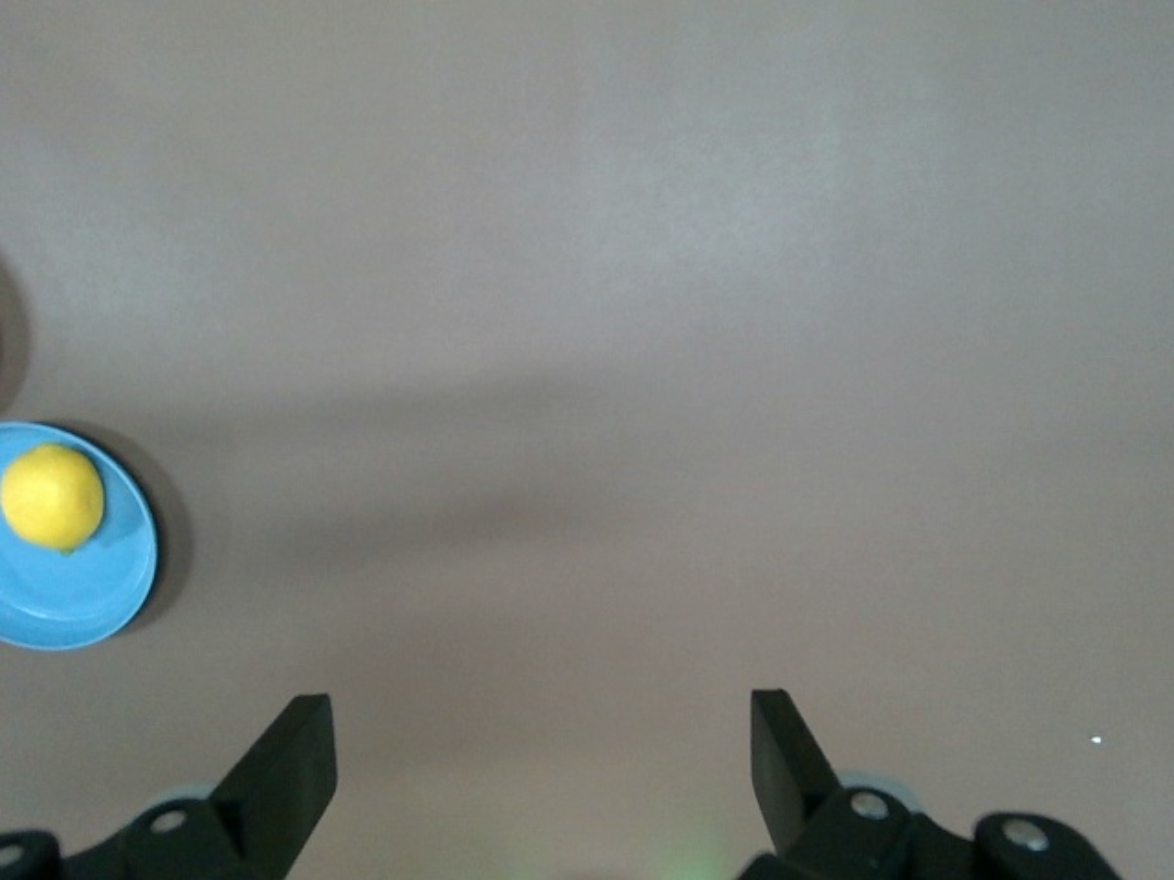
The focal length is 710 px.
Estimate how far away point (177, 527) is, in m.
0.600
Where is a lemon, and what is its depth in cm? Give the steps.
Pixel: (50, 494)
Edge pixels: (37, 542), (68, 448)
Span in pixels = sqrt((68 - 37)^2 + (542 - 448)^2) = 99 px
Physical span: about 7.6 cm
Distance = focal length * physical span / span in pixels = 710 * 7.6 / 99 = 54.5 cm
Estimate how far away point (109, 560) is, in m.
0.594
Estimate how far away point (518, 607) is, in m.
0.608
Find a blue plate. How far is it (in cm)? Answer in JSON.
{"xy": [63, 600], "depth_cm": 60.3}
